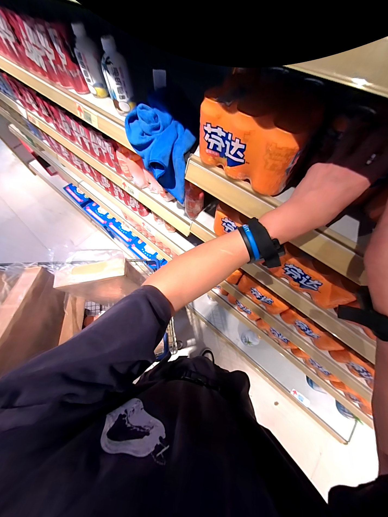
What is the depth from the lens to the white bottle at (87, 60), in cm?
52.0
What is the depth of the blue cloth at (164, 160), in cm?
47.1
